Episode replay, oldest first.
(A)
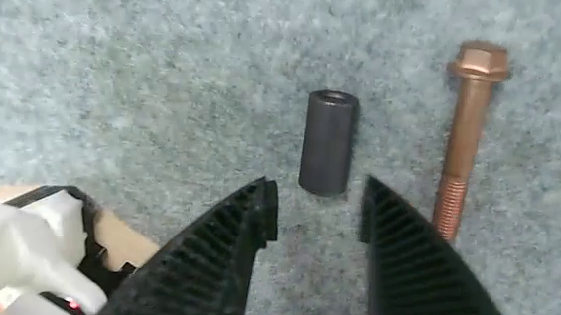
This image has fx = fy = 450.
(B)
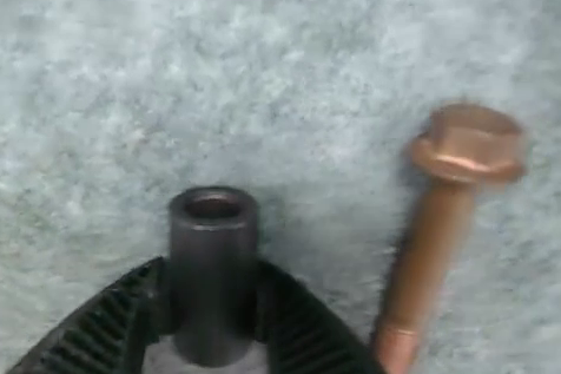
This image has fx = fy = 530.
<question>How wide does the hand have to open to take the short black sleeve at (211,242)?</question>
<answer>1.9 centimetres</answer>
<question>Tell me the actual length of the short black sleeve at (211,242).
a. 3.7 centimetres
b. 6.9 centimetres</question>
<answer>a</answer>
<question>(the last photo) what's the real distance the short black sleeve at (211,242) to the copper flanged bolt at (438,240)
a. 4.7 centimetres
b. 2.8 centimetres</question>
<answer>a</answer>
